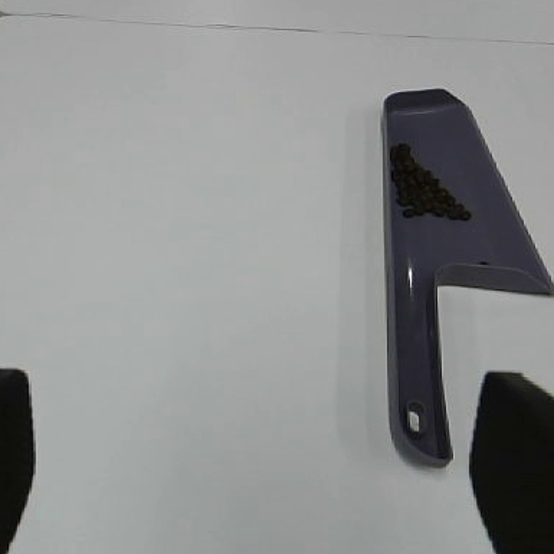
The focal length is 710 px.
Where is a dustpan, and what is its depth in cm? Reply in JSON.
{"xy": [422, 337], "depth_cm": 42.8}
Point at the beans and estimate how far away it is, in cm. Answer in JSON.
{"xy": [422, 187], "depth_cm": 51.5}
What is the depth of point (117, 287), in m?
0.455
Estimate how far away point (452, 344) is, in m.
0.441
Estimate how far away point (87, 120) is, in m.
0.557
